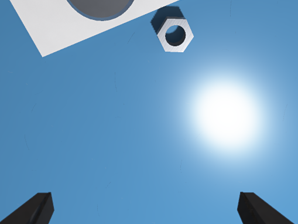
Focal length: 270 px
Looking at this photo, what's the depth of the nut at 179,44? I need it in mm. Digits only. 334
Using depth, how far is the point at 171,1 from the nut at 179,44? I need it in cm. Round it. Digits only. 5
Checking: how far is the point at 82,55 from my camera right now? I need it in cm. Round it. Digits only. 36
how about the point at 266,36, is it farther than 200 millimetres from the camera Yes.
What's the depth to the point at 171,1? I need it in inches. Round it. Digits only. 13
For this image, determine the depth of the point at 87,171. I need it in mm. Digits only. 442
